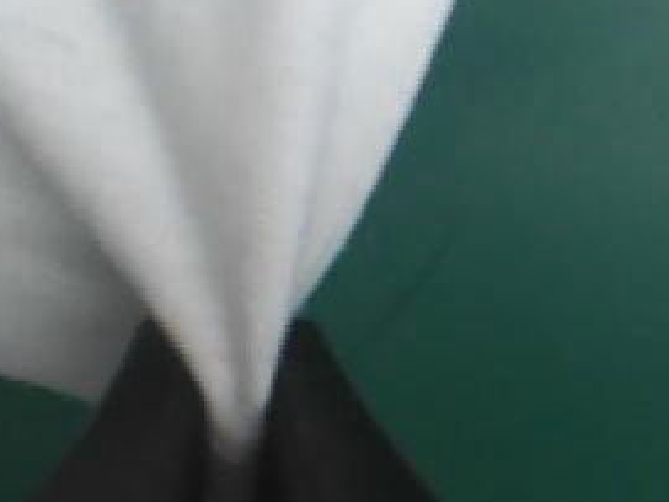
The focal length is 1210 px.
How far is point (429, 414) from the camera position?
0.192 meters

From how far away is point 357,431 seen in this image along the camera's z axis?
98mm

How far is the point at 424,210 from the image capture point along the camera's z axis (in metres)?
0.179

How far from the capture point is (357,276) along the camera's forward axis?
0.182 metres

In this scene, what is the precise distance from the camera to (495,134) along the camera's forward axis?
0.572 feet

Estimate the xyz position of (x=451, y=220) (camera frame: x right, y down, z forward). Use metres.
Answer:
(0.017, -0.005, 0.179)

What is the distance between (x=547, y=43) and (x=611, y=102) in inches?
0.50

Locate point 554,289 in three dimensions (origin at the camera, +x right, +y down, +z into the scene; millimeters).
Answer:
(32, 5, 184)

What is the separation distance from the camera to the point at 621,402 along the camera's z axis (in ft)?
0.629

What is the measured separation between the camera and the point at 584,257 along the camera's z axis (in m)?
0.182

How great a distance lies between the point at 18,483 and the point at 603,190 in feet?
0.325

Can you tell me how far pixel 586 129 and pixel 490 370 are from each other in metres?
0.040

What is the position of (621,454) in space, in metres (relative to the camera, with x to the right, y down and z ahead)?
(0.043, 0.030, 0.195)

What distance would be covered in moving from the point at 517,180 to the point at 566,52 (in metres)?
0.020

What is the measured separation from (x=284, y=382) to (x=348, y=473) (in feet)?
0.051

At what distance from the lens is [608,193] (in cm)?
17.8

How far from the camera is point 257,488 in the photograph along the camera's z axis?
10.8cm
